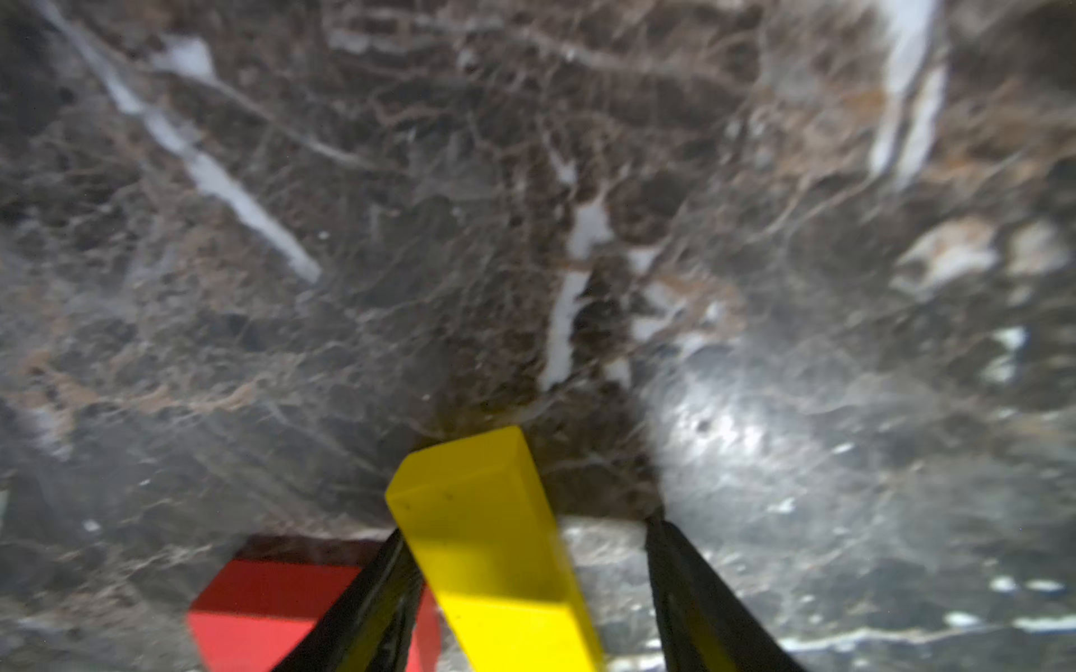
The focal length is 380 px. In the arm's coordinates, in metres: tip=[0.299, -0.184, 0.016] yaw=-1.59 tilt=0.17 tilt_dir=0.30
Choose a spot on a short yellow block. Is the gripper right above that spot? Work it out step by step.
Short yellow block: pixel (495, 540)
Going straight down, the gripper lands at: (529, 539)
Offset right in the image ≈ -0.005 m
Offset up in the image ≈ 0.014 m
Image right, in the arm's axes = (cos(yaw), sin(yaw)) = (cos(-1.59), sin(-1.59)) = (-0.019, -1.000)
Image up, in the arm's axes = (-sin(yaw), cos(yaw)) = (1.000, -0.019)
Move = offset right × image right + offset up × image up = -0.005 × (-0.019, -1.000) + 0.014 × (1.000, -0.019) = (0.014, 0.005) m
Goal = tip + move = (0.299, -0.184) + (0.014, 0.005) = (0.313, -0.179) m
Length of the move = √(0.014² + 0.005²) = 0.015 m
Lined up (within 0.02 m)? 0.015 < 0.02, so yes
